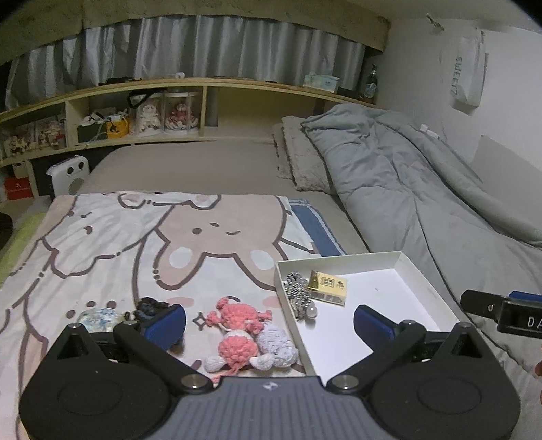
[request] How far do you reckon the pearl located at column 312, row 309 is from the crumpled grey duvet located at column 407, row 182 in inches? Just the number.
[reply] 21.7
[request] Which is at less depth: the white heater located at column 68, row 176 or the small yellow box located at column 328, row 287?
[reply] small yellow box
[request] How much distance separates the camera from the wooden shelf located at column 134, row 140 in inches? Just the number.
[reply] 41.4
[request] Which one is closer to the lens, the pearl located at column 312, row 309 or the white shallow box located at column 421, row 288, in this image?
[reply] pearl
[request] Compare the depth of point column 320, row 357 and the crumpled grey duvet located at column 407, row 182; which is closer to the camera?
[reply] point column 320, row 357
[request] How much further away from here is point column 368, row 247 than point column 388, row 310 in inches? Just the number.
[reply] 8.0
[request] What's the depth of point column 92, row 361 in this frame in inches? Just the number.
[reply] 2.1
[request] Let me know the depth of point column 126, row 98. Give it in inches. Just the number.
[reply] 43.1
